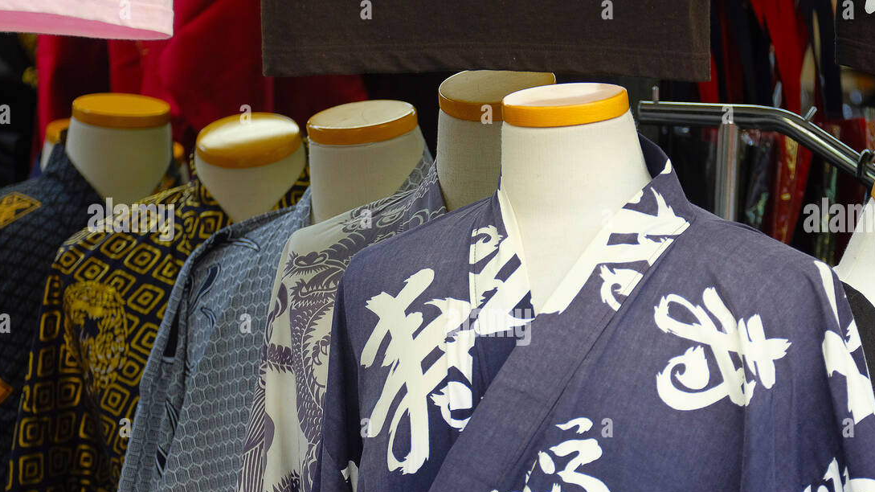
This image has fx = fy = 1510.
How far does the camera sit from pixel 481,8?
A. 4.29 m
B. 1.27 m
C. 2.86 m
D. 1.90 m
B
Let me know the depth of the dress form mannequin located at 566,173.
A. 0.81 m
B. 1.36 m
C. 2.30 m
B
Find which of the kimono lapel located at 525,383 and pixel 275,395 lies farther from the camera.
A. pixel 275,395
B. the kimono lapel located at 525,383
A
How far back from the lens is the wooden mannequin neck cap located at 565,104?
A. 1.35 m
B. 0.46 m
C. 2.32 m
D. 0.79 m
A
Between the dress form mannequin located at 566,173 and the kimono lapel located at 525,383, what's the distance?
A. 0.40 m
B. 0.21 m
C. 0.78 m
B
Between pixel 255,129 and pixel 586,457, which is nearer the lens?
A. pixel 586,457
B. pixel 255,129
A
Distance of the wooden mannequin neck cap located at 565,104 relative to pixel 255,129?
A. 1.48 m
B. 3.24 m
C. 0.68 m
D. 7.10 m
C
